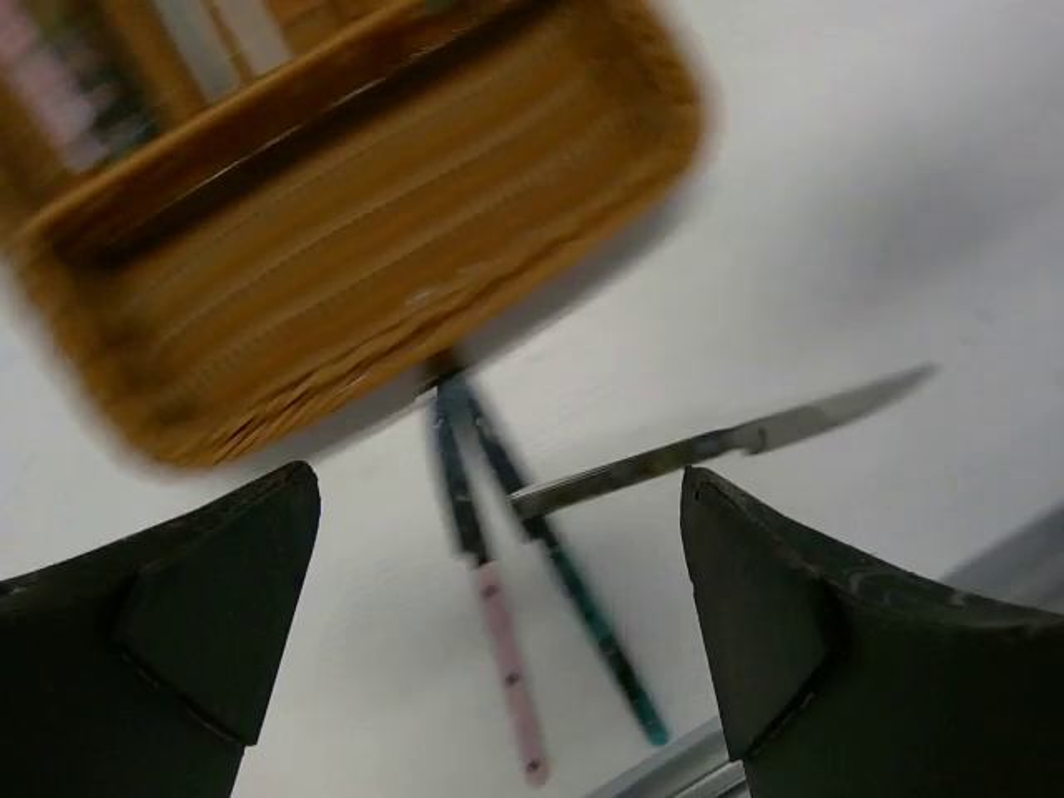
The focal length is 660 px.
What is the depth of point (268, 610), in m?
0.121
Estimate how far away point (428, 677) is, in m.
0.332
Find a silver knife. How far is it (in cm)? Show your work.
Position in the image: (777, 431)
Endpoints: (514, 510), (916, 387)
Size in the image = √((916 − 514)² + (510 − 387)²) = 420 px
Actual size ≈ 21.6 cm
Depth = focal length × actual size / size in the image = 660 × 21.6 / 420 = 33.9 cm
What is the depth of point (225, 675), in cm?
10.4
